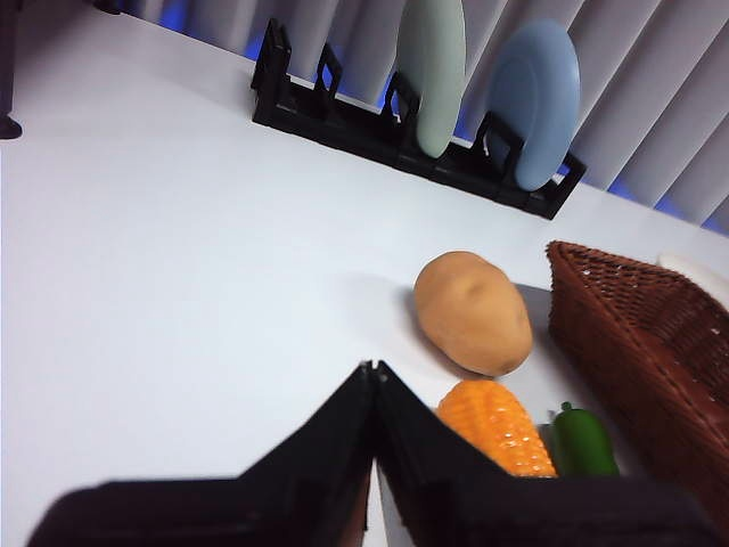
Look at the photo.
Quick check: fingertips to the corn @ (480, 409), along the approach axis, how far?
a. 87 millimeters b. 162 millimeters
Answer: a. 87 millimeters
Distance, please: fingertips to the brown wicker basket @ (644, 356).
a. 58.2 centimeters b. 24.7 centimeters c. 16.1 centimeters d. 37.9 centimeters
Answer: b. 24.7 centimeters
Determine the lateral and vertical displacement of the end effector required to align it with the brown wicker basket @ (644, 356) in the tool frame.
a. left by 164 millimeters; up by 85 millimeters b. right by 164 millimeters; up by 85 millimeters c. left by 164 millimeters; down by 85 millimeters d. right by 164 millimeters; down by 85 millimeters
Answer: d. right by 164 millimeters; down by 85 millimeters
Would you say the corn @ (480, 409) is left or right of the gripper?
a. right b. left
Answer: a. right
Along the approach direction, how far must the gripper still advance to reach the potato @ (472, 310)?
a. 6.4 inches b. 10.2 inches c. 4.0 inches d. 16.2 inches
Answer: a. 6.4 inches
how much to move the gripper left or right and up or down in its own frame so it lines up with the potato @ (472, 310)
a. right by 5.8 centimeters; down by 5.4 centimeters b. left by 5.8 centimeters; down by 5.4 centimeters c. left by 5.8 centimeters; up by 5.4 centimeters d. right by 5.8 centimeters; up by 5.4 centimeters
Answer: a. right by 5.8 centimeters; down by 5.4 centimeters
